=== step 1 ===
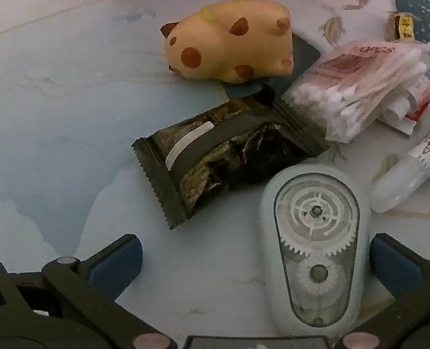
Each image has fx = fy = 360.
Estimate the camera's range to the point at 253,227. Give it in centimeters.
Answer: It's about 16.3 centimetres away.
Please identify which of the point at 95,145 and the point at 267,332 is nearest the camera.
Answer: I'd say the point at 267,332.
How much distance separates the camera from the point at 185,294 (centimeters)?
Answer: Around 14.8 centimetres.
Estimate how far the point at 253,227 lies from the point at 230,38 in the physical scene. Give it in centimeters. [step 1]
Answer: Roughly 9.6 centimetres.
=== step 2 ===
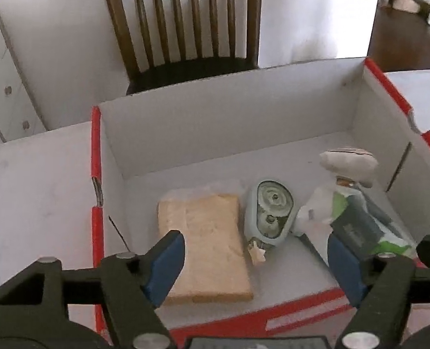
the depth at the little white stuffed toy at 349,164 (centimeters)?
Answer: It's 28.2 centimetres away.
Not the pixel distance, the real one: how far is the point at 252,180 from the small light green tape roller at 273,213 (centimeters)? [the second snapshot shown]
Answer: Close to 6.3 centimetres.
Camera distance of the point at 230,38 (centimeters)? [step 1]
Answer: The camera is 17.6 centimetres from the point at 230,38.
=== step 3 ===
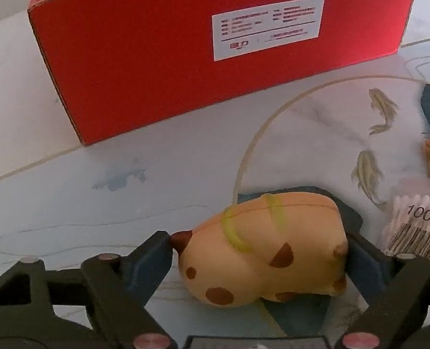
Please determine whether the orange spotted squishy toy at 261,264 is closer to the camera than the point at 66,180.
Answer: yes
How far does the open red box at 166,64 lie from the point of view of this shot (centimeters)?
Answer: It's about 20.8 centimetres away.
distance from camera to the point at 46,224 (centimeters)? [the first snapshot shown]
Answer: Depth: 16.8 centimetres.
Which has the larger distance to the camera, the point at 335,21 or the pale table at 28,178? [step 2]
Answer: The point at 335,21 is farther.
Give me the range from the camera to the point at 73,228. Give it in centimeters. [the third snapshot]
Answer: Depth: 19.8 centimetres.
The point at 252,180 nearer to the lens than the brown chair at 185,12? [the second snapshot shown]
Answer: yes
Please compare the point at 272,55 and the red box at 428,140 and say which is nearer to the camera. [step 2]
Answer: The red box at 428,140, by the look of it.
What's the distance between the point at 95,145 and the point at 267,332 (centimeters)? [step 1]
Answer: About 13.2 centimetres.
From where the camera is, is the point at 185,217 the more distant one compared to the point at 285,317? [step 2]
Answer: yes
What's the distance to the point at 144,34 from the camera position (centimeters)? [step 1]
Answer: Approximately 24.2 centimetres.
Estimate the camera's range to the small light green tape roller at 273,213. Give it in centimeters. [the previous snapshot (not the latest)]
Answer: About 31.6 centimetres.
